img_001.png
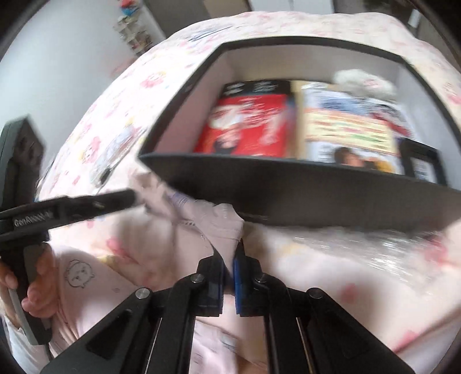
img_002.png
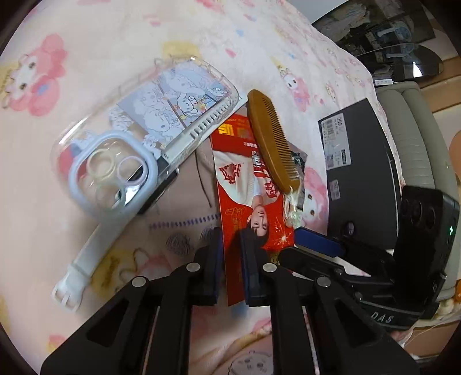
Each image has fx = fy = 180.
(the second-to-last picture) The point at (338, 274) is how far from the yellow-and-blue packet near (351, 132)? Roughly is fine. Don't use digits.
One hundred thirty-five millimetres.
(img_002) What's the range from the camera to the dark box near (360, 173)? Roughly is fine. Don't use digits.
Two hundred two millimetres.
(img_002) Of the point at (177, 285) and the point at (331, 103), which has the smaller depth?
The point at (177, 285).
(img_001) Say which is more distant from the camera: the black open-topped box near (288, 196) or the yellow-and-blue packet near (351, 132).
The yellow-and-blue packet.
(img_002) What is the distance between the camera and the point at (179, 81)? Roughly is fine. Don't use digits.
One hundred nineteen millimetres.
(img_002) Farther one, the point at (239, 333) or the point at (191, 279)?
The point at (239, 333).
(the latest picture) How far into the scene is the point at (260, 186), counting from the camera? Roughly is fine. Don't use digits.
One hundred fifty millimetres.
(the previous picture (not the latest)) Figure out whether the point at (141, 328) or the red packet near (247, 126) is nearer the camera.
The point at (141, 328).
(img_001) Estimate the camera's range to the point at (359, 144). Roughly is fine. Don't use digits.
One hundred thirty-two millimetres.
